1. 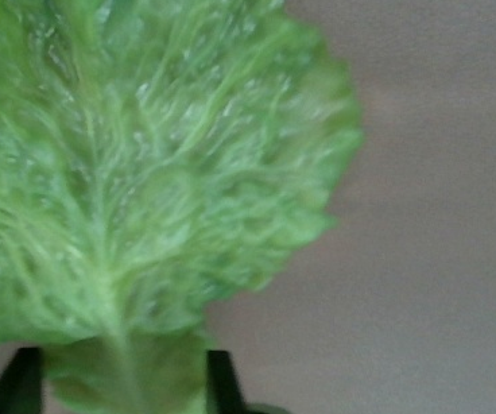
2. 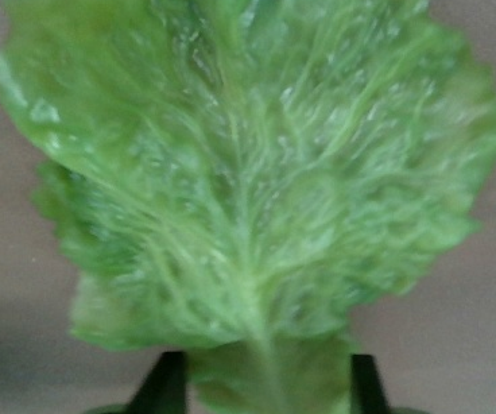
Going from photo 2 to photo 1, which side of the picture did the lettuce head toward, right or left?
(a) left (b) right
(a)
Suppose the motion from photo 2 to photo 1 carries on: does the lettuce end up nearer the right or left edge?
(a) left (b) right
(a)
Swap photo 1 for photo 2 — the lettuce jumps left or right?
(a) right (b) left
(a)
